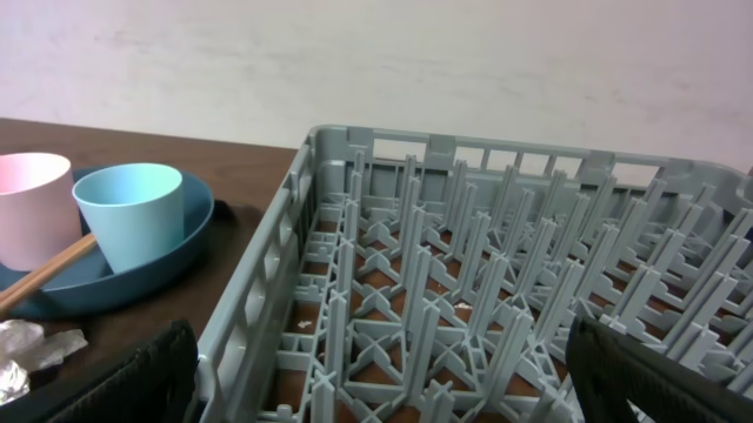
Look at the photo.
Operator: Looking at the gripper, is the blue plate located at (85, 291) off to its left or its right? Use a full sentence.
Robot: With the gripper as reference, the blue plate located at (85, 291) sits to the left.
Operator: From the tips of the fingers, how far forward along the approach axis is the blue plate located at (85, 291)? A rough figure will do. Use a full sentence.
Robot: Counting only the direction the gripper points, the blue plate located at (85, 291) is ahead of the jaw tips by 14 cm.
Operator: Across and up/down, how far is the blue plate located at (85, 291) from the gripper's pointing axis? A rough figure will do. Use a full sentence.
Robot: To center the blue plate located at (85, 291) on the tool axis, the gripper moves 20 cm left and 9 cm down.
